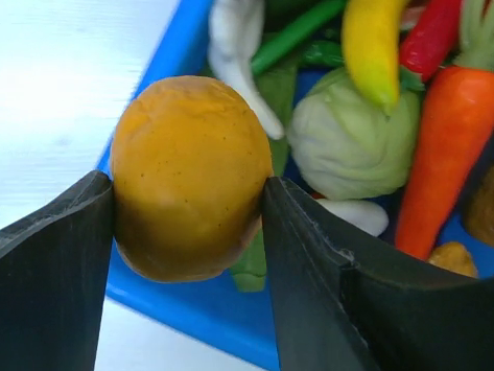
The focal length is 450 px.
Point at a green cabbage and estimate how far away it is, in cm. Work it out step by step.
Pixel: (351, 145)
Opposite edges: (292, 119), (411, 158)
Apparent size = sqrt((411 - 292)**2 + (158 - 119)**2) = 125 px
Physical size ~ 8.0 cm
Depth = focal length * physical size / apparent size = 450 * 8.0 / 125 = 28.8 cm
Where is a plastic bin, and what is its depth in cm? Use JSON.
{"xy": [222, 316], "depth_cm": 27.0}
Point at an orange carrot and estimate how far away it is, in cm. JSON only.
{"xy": [468, 93], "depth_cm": 25.8}
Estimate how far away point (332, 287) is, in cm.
7.4
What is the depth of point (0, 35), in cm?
38.4
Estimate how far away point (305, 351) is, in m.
0.092
